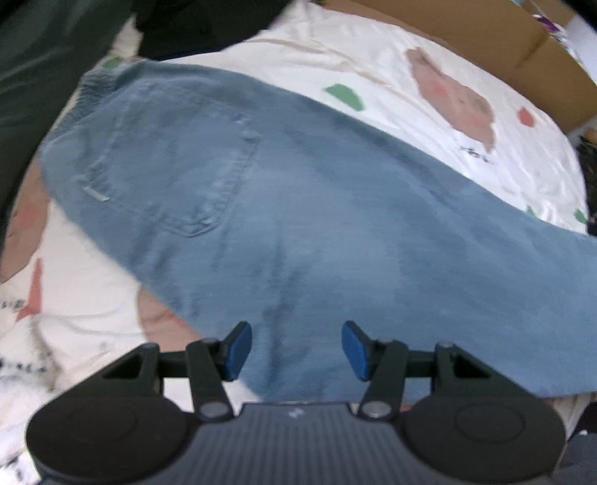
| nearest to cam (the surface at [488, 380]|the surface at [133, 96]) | The surface at [488, 380]. |
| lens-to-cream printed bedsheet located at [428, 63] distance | 38.5 cm. |
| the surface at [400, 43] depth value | 39.0 cm. |
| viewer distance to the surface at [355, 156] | 27.6 cm. |
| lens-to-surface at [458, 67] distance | 40.8 cm. |
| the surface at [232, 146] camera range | 24.9 cm. |
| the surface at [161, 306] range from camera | 22.3 cm. |
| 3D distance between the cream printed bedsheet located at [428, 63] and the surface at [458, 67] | 9.9 cm. |
